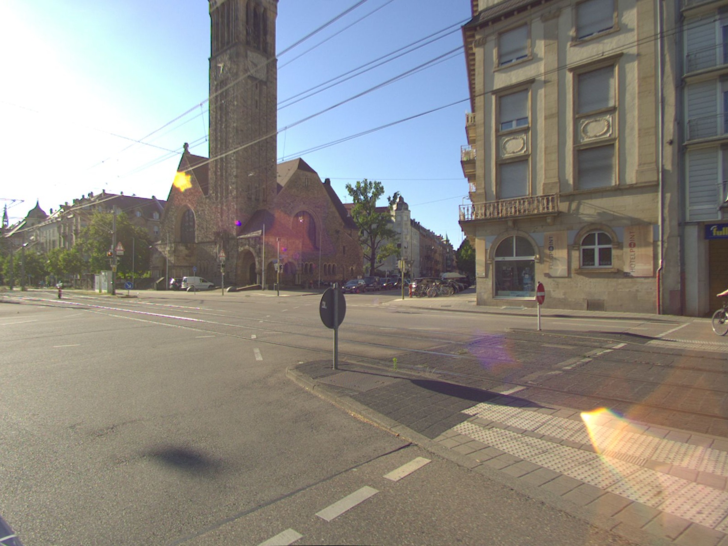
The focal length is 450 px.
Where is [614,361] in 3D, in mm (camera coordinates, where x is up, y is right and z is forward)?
(-1586, 4618, 8818)

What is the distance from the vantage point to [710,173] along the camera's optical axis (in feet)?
65.1

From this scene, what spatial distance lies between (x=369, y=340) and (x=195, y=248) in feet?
200

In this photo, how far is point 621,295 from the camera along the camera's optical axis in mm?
21563

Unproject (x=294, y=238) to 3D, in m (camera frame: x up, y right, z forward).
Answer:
(4.52, -9.58, 60.89)

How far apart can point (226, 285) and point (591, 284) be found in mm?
48137

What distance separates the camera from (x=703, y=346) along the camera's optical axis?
35.8ft

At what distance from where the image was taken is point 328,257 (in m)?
75.9

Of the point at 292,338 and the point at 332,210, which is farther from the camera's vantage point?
the point at 332,210

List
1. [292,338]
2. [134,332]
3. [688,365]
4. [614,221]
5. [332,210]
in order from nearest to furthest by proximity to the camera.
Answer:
[688,365] → [292,338] → [134,332] → [614,221] → [332,210]

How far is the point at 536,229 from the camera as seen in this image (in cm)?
2397

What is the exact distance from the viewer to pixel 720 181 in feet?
64.4

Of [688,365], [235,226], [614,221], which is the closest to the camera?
[688,365]

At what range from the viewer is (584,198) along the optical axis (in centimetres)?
2253

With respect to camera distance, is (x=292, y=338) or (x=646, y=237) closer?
(x=292, y=338)

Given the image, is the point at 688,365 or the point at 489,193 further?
the point at 489,193

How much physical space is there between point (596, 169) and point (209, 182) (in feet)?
176

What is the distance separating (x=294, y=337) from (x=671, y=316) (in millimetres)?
17112

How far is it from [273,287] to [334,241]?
23.3 meters

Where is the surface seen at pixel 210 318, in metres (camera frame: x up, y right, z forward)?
(-1.68, -5.85, 16.89)

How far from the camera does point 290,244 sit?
60.2m

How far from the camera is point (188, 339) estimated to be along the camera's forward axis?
36.2 feet

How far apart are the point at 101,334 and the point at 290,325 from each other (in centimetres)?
560
